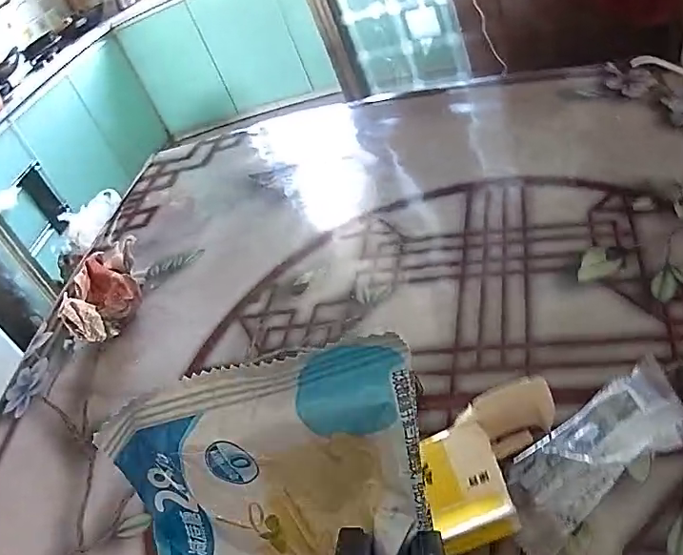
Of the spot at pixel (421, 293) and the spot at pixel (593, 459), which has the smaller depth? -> spot at pixel (593, 459)
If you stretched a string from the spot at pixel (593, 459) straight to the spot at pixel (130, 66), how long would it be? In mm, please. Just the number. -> 2984
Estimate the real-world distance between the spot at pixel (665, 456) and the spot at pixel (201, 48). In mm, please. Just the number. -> 2801
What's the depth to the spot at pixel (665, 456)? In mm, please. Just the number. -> 247
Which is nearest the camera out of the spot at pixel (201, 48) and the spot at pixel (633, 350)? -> spot at pixel (633, 350)
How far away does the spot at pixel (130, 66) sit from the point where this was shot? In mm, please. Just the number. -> 2713
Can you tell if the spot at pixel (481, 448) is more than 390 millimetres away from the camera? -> nope
